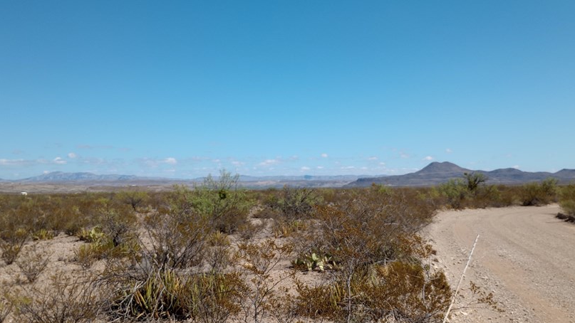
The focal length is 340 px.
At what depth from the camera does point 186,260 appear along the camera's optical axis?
276 inches

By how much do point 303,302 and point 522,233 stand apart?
15059 mm

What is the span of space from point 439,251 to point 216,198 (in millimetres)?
8742

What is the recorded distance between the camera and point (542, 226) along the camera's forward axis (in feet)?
57.7

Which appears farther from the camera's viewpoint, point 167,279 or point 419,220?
point 419,220

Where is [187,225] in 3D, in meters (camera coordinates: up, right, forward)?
(-1.40, -2.19, 7.32)

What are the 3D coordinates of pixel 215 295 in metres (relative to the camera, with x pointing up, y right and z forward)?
(-2.27, -1.22, 5.66)

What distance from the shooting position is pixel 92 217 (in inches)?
613

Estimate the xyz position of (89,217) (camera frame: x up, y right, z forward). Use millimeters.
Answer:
(-2793, -9799, 16444)

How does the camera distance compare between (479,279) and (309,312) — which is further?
(479,279)

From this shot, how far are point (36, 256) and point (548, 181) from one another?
4404 cm

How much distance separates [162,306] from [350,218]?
13.3 feet

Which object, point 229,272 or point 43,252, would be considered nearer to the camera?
point 229,272

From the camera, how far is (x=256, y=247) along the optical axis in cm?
490

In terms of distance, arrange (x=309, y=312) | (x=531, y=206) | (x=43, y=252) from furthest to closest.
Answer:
(x=531, y=206) → (x=43, y=252) → (x=309, y=312)

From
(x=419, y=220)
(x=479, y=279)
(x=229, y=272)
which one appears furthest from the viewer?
(x=419, y=220)

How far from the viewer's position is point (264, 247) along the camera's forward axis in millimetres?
5164

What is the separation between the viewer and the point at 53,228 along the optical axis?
14758 mm

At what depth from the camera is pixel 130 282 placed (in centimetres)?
629

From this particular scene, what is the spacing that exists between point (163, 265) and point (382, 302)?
4.45 meters

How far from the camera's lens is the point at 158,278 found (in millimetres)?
6164

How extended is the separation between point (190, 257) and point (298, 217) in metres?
10.5

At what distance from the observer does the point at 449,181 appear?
128 ft
